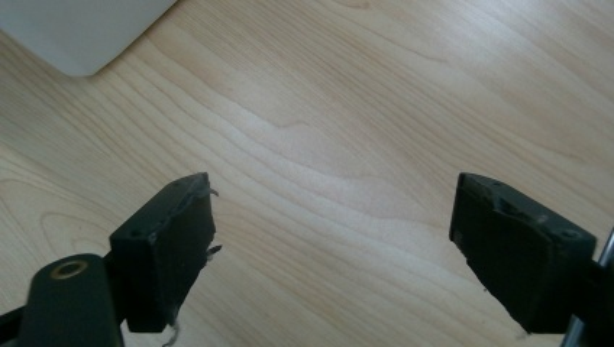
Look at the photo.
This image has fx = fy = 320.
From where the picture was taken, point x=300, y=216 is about 0.18 meters away.
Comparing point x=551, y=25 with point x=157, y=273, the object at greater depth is point x=551, y=25.
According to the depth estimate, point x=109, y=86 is 0.18 meters from the camera.
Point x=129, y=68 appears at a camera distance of 0.18 meters.
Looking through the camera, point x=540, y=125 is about 0.21 meters away.
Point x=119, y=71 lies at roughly 0.18 meters from the camera.
